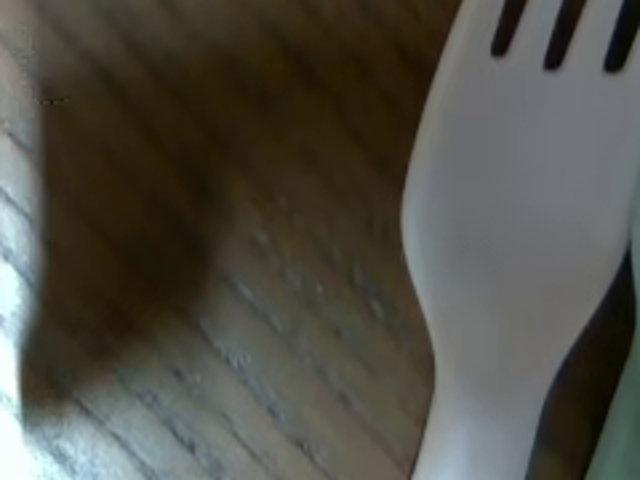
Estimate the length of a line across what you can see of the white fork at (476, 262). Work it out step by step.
True span ≈ 2.2 cm
Edges: (407, 244), (600, 296)
Apparent span = sqrt((600 - 407)^2 + (296 - 244)^2) = 200 px
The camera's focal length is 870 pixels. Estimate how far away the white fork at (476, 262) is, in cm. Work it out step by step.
Depth = focal length * true span / apparent span = 870 * 2.2 / 200 = 9.6 cm
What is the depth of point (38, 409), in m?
0.11
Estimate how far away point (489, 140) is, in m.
0.10
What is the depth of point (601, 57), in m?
0.09
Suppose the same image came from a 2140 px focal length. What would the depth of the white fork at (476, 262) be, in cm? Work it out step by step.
Depth = focal length * true span / apparent span = 2140 * 2.2 / 200 = 23.5 cm
